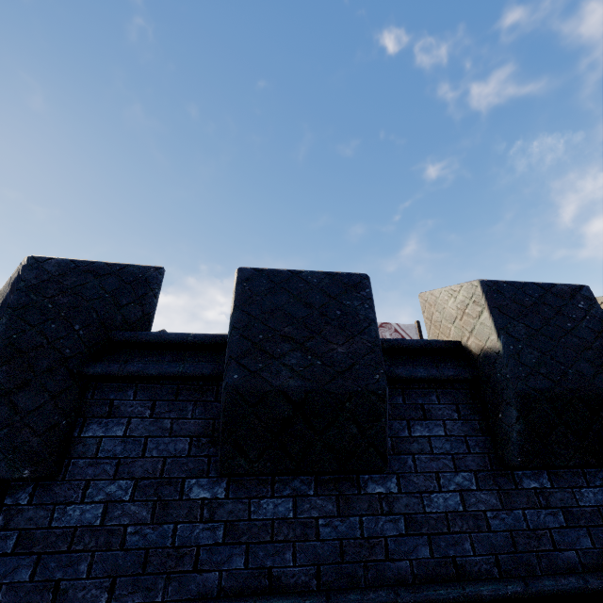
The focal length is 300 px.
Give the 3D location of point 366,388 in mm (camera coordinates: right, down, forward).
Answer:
(541, 731, 2529)

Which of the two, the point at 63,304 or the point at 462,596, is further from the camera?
the point at 63,304

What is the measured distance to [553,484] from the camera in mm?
2824

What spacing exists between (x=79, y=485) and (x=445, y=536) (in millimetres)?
3018

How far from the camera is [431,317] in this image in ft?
13.5

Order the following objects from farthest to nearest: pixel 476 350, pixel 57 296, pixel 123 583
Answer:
pixel 476 350
pixel 57 296
pixel 123 583

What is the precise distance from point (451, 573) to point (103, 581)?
2.64m

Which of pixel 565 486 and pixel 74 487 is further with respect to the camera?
pixel 565 486

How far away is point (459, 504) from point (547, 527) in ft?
2.63

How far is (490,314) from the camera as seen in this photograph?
306 centimetres

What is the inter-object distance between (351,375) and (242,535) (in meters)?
1.52

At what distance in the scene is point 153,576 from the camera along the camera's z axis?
220 cm

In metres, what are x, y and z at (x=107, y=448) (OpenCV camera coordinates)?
(-1.63, 1.24, 2.54)

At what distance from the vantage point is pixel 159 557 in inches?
88.8

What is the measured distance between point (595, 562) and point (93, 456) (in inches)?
171

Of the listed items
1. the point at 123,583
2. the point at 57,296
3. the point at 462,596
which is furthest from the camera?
the point at 57,296

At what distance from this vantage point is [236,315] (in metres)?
2.70

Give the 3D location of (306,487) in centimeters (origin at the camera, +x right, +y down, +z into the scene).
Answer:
(4, 159, 258)

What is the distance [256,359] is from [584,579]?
323 cm

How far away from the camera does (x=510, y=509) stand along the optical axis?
8.80 feet

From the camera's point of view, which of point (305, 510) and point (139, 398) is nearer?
point (305, 510)

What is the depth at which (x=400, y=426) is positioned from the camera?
2.91 meters

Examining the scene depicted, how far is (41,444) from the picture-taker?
2389 millimetres
